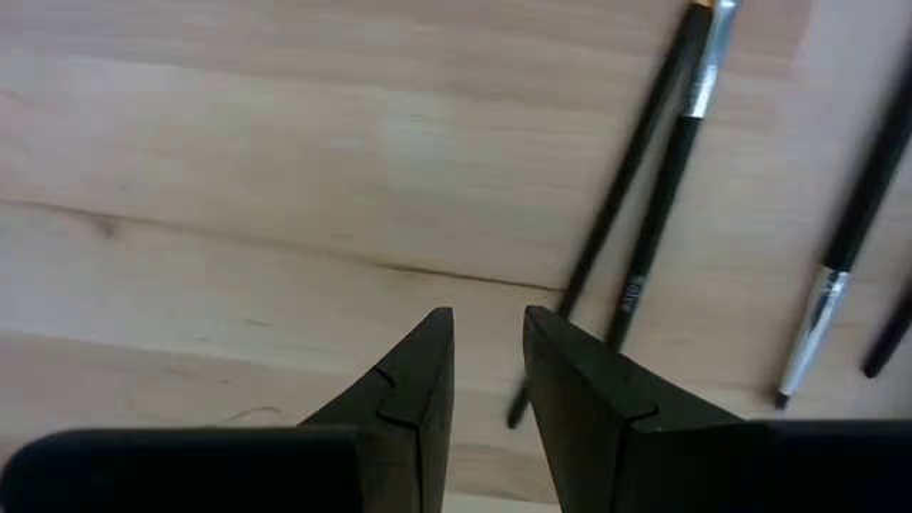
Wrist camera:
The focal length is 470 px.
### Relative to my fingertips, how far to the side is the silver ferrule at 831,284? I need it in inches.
3.8 inches right to line up with the silver ferrule at 831,284.

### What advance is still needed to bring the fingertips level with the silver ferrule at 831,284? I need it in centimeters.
Approx. 2.4 centimeters.

